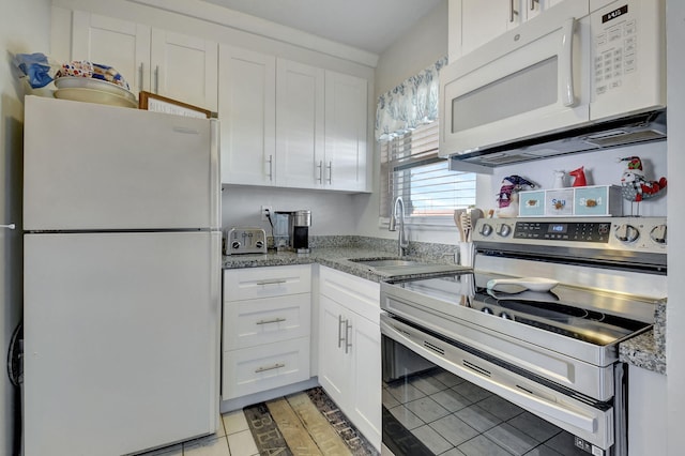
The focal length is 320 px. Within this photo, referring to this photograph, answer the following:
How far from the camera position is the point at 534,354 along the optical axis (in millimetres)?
762

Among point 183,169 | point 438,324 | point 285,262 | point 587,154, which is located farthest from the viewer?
point 285,262

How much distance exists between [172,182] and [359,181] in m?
1.44

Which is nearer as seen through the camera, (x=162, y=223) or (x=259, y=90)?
(x=162, y=223)

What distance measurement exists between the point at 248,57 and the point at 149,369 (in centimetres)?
195

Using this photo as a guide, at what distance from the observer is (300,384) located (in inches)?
79.9

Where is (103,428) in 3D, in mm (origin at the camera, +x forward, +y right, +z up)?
(1391, -1049, -880)

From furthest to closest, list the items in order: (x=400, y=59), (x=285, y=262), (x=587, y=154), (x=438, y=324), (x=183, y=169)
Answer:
(x=400, y=59), (x=285, y=262), (x=183, y=169), (x=587, y=154), (x=438, y=324)

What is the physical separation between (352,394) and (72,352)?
127 cm

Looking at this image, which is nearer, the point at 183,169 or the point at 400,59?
the point at 183,169

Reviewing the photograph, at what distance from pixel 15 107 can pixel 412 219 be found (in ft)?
7.00

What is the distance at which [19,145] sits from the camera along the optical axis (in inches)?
55.9

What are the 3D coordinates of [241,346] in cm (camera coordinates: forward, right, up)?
(182, -58, -68)

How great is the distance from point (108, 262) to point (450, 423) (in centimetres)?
148

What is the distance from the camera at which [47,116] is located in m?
1.29

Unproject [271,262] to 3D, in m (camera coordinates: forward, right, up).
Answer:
(1.88, -0.42, -0.21)

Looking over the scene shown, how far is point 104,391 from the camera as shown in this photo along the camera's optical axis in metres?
1.39

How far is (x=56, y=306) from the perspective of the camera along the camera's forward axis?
4.32ft

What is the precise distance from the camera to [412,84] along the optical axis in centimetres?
210

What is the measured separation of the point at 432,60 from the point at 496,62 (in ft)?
3.18

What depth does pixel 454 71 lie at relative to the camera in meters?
1.38

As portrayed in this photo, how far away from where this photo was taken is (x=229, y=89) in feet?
6.87

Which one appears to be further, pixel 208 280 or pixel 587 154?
pixel 208 280
